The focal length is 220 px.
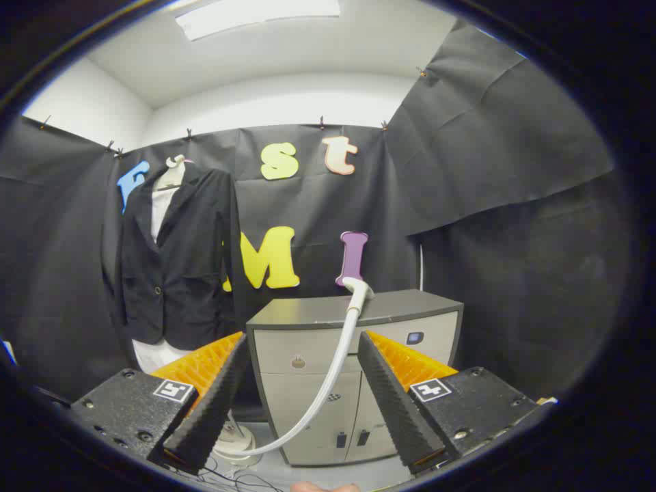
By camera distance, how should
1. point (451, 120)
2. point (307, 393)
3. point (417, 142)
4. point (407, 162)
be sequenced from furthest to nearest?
point (407, 162) → point (417, 142) → point (451, 120) → point (307, 393)

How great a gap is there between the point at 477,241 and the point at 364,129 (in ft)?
3.03

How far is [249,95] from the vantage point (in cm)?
118.8

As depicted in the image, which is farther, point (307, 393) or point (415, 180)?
point (415, 180)

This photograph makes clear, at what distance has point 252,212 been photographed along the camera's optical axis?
0.95m

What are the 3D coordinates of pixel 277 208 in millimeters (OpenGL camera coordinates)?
(-234, 200, -994)

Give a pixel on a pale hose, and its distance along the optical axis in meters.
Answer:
[327, 383], 0.348 meters

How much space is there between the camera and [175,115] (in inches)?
47.62

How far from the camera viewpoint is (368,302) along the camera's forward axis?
0.64 m

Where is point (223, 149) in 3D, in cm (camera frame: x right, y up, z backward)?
(-55.8, 61.5, -99.3)

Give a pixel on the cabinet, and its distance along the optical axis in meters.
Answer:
(356, 375), 0.448 meters

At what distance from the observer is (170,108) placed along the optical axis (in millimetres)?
1228

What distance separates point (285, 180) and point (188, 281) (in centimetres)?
72.1

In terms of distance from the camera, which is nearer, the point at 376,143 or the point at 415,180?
the point at 415,180

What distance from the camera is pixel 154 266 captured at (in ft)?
1.60

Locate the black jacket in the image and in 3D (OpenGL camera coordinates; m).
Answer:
[174, 260], at (-0.423, -0.046, -0.502)

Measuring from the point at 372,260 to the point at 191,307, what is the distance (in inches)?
31.91

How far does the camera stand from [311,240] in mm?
1013

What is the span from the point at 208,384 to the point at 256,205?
0.97 m

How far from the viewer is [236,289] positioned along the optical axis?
54.8 cm
